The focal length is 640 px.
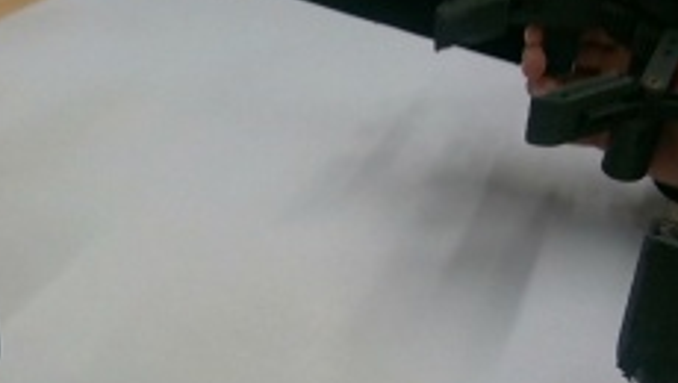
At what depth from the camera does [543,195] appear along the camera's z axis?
1.377ft

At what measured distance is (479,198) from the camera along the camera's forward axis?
40.6 centimetres

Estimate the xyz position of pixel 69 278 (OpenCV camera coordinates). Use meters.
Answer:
(-0.131, 0.042, 0.296)

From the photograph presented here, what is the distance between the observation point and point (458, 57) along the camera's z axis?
0.554 metres

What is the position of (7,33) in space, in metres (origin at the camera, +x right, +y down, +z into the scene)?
(-0.255, -0.122, 0.467)

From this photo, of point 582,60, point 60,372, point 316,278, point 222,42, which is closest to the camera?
point 60,372

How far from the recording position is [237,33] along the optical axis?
0.526m

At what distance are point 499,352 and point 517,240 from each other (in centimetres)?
8.7

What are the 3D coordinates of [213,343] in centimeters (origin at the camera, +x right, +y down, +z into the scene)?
(-5.7, 6.9, 28.4)

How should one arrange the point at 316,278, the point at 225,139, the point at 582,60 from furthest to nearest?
the point at 225,139, the point at 582,60, the point at 316,278

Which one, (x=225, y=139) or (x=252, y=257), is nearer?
(x=252, y=257)

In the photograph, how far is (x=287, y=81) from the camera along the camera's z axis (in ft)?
1.574

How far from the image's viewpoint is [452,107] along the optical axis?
0.489 meters

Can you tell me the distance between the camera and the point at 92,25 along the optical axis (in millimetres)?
499

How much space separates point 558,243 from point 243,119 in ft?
0.685

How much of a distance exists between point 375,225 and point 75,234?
165 mm

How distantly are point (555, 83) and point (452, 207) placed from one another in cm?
8.8

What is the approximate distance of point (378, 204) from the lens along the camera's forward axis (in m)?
0.383

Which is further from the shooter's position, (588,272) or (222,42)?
(222,42)

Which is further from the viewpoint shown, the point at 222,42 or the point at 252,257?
the point at 222,42

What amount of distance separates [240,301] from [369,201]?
113 mm

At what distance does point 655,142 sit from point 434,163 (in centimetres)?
12.3

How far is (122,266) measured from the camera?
0.308 m
